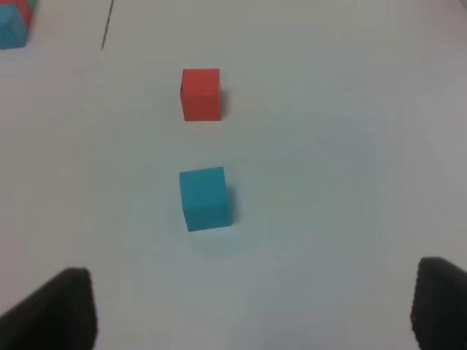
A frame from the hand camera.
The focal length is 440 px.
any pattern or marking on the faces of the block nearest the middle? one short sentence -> No, its faces look plain with no visible pattern or marking.
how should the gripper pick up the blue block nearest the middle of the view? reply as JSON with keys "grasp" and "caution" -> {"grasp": "come down from above, line the fingers up with two opposite side faces and close", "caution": "match the block's slight rotation so it doesn't twist as the fingers close"}
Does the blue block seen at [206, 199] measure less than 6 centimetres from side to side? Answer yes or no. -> Yes.
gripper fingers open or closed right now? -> open, spread wide apart
